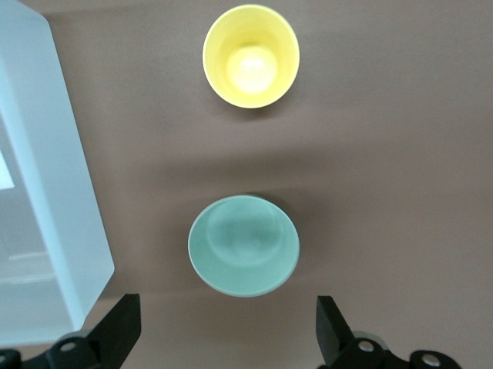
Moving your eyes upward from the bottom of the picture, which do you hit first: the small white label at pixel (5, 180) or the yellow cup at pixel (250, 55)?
the small white label

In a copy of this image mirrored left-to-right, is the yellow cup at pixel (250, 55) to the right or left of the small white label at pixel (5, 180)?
left

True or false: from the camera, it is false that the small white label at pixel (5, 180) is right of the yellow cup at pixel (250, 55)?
true

